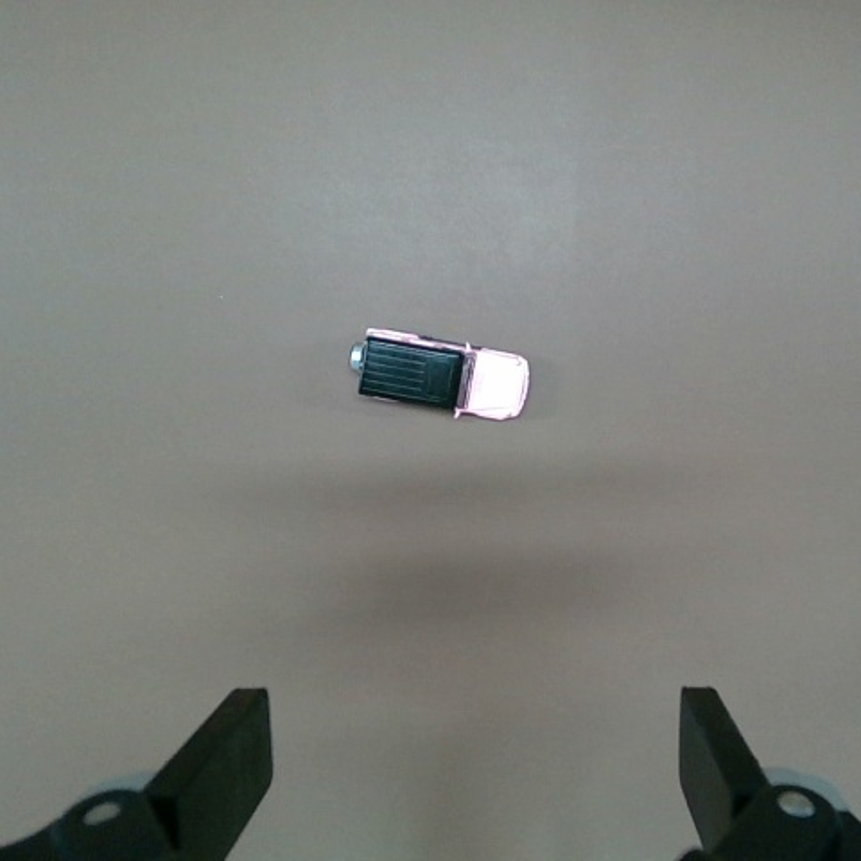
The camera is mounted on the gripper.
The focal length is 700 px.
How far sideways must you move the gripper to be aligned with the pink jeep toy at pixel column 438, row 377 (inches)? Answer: left 1.9
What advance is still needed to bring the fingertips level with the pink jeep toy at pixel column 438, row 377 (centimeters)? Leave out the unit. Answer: 33.2
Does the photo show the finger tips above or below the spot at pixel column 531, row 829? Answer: above
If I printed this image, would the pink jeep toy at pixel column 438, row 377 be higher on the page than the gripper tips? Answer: yes
